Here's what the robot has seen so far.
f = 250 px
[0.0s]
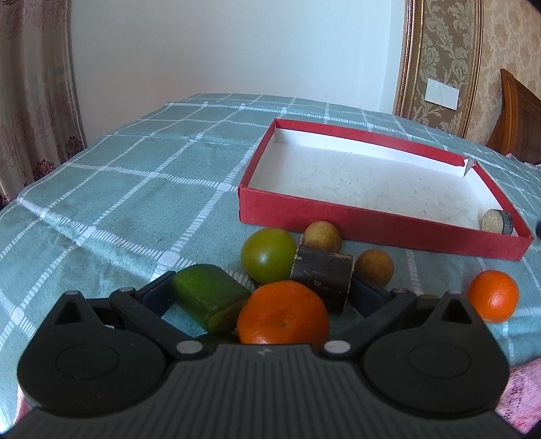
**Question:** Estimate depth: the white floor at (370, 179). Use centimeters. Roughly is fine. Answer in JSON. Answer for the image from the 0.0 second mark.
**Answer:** {"result_cm": 27}

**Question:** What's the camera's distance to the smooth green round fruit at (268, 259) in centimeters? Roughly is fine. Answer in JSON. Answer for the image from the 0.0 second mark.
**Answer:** {"result_cm": 14}

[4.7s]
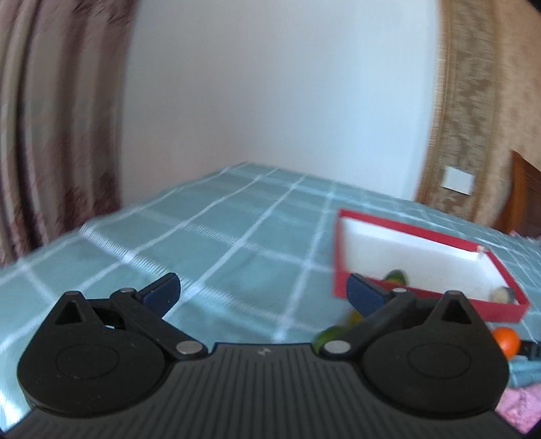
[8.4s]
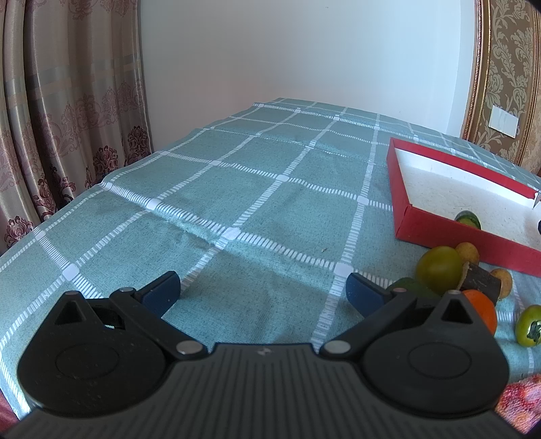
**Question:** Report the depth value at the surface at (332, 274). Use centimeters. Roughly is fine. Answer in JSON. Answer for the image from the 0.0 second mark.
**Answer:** {"result_cm": 13}

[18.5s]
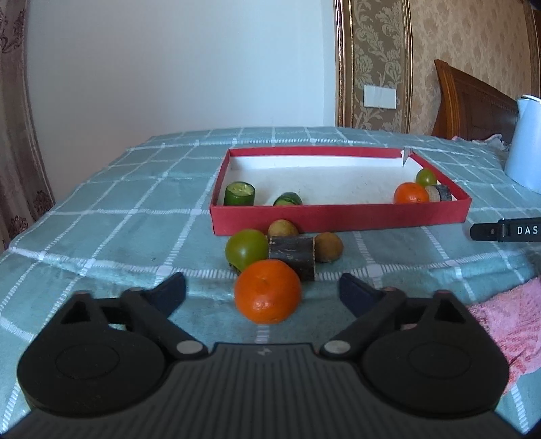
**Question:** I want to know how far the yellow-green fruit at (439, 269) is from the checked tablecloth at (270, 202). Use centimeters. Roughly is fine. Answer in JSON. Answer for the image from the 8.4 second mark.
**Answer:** {"result_cm": 16}

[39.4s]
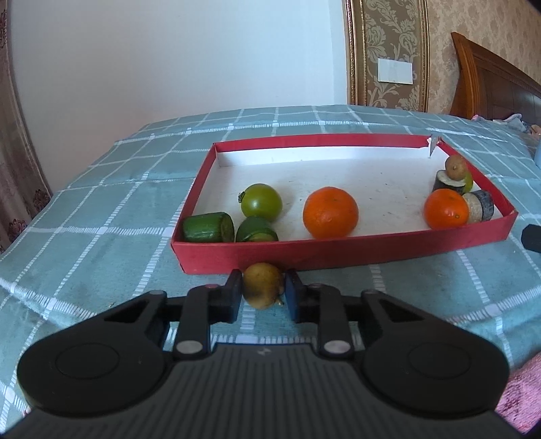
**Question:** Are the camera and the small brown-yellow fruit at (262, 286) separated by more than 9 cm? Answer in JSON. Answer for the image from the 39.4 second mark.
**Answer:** {"result": true}

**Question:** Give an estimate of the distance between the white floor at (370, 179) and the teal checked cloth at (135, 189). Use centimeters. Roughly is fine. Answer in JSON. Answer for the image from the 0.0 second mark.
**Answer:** {"result_cm": 26}

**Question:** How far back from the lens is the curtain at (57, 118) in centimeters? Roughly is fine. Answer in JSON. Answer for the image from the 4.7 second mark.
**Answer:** {"result_cm": 58}

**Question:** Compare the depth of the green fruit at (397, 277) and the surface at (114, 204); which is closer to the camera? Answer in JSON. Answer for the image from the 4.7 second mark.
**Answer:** {"result": "green fruit at (397, 277)"}

